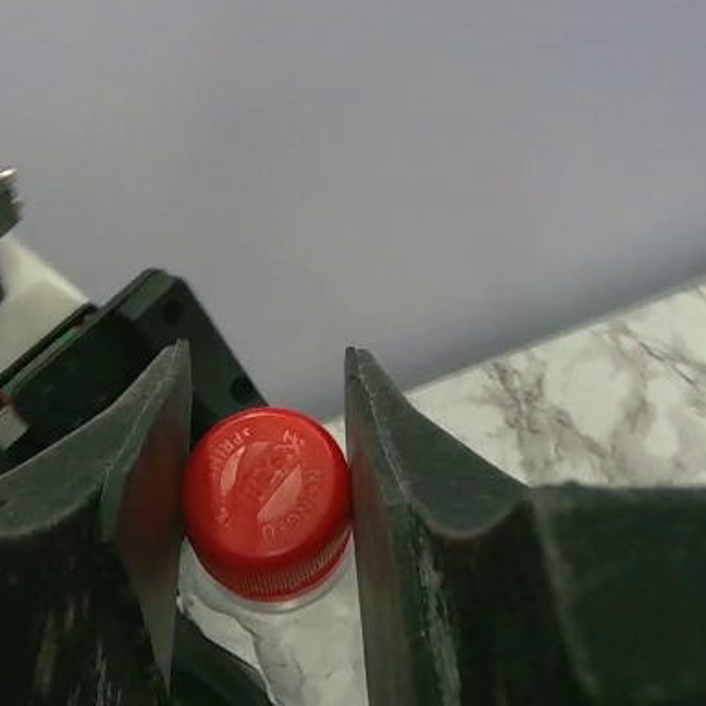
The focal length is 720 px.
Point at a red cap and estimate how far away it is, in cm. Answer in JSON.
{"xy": [265, 502], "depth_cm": 12.0}
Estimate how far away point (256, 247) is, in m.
0.71
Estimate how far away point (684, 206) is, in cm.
78.6
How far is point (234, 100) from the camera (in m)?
0.63
